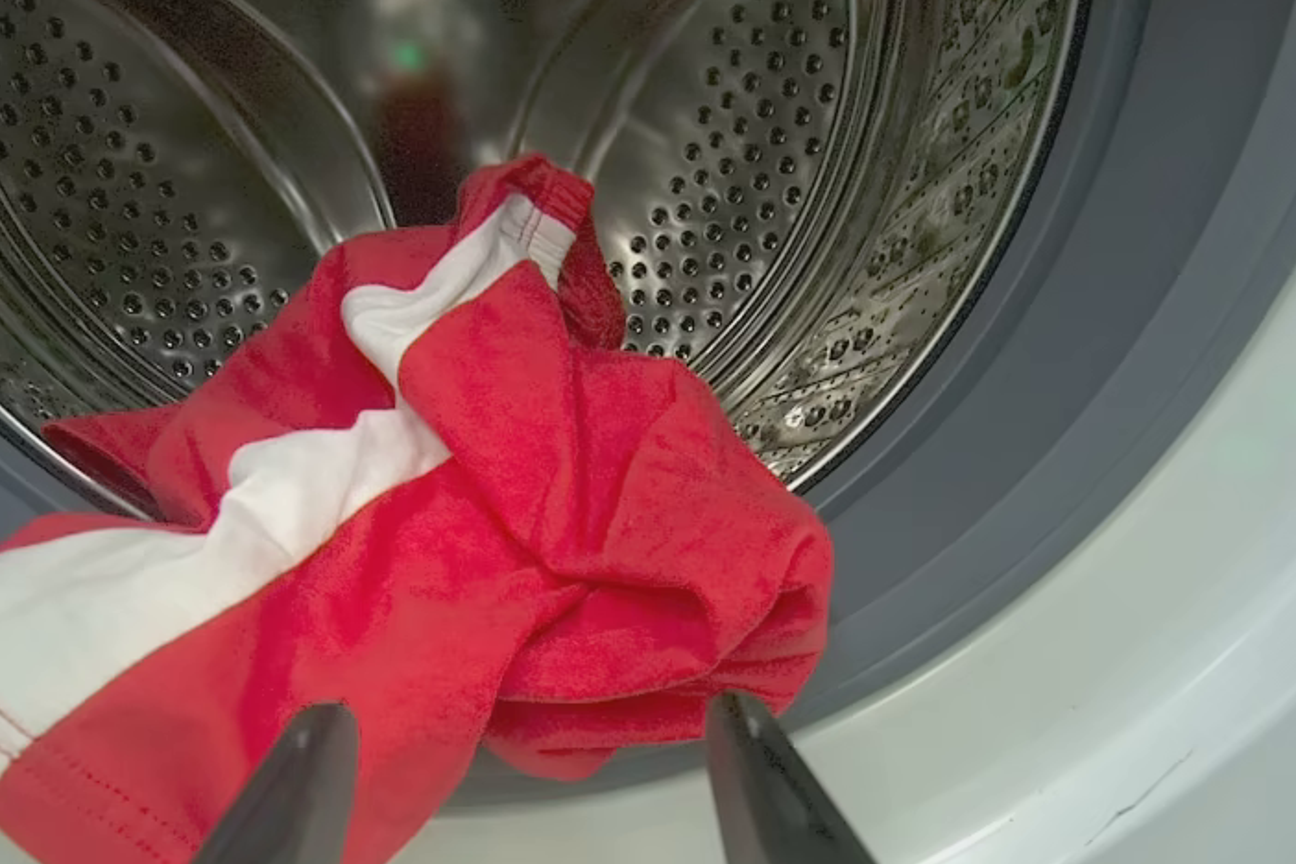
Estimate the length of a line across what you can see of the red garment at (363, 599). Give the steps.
Real size: about 16.5 cm
Opposite edges: (1, 826), (704, 387)
Apparent size = sqrt((704 - 1)^2 + (826 - 387)^2) = 829 px
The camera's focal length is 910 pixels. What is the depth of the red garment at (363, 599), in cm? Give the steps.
Depth = focal length * real size / apparent size = 910 * 16.5 / 829 = 18.1 cm
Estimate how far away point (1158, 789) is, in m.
0.238
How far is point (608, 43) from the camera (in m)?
0.447
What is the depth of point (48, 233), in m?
0.469
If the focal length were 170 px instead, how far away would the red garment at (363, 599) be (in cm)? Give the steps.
Depth = focal length * real size / apparent size = 170 * 16.5 / 829 = 3.4 cm
